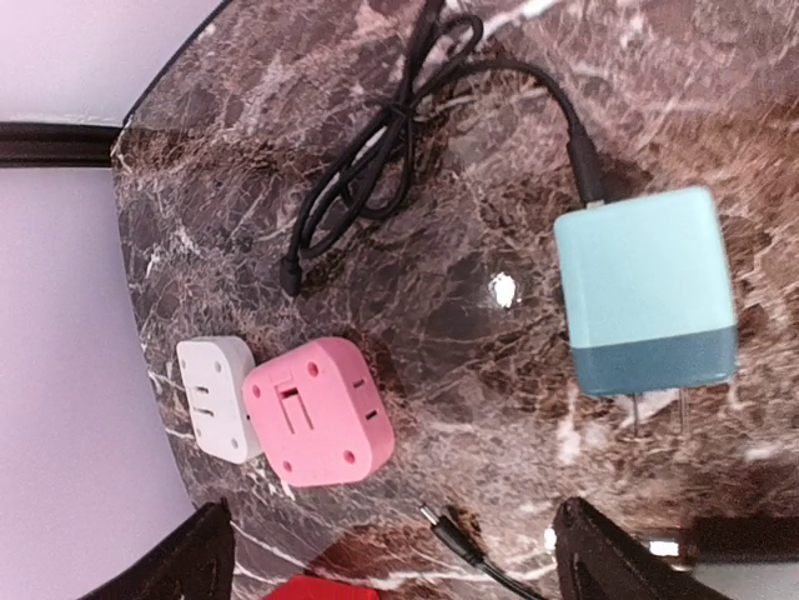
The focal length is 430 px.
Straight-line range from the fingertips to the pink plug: 3.0 in.
